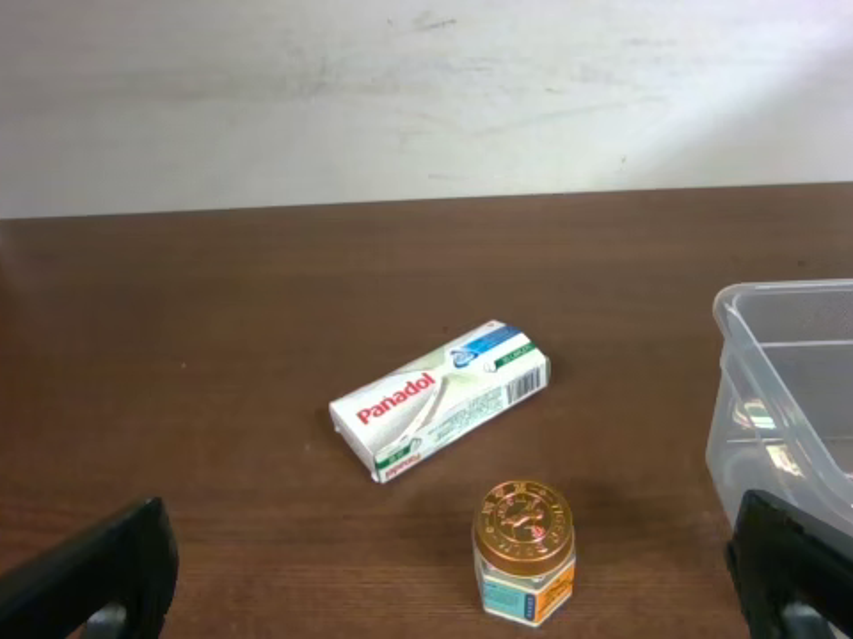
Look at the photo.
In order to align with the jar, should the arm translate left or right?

Right

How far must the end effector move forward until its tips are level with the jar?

0.095 meters

